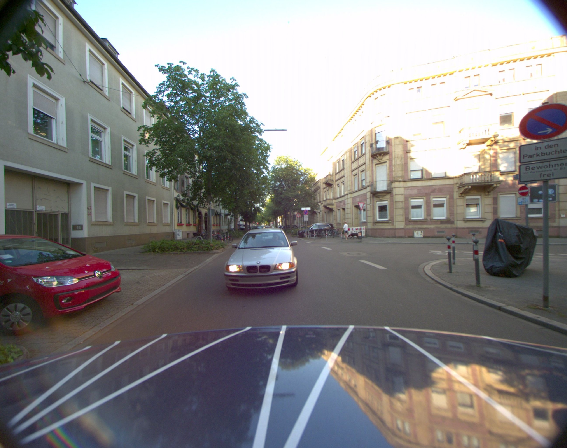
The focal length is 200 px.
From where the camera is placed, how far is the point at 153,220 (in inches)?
666

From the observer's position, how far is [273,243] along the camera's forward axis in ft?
21.1

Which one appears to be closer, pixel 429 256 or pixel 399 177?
pixel 429 256

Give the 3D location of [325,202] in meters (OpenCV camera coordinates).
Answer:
(6.30, -3.70, 30.50)

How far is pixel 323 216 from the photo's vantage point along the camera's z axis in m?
35.4

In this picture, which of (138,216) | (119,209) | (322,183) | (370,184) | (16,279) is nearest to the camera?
(16,279)

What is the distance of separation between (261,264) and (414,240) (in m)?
16.8

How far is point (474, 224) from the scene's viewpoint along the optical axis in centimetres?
1618

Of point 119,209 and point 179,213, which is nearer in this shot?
point 119,209

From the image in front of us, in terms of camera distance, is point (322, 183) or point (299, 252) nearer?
point (299, 252)

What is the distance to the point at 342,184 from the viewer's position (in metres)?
27.1

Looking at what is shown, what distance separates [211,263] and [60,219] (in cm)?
798

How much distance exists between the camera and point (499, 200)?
52.0 feet

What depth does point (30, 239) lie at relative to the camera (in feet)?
32.8

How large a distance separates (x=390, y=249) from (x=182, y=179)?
72.0ft

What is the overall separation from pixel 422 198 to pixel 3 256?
73.1ft

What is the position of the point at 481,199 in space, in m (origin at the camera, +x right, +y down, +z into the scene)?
(15.90, -2.17, 16.05)

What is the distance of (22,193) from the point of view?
8.24 m

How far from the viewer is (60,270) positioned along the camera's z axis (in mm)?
3630

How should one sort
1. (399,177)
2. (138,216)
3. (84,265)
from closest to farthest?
(84,265) < (138,216) < (399,177)

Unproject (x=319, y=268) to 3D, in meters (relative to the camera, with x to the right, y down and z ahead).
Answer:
(1.27, 1.55, 7.34)

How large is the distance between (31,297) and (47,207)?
9.73 metres

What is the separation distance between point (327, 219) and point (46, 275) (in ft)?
105
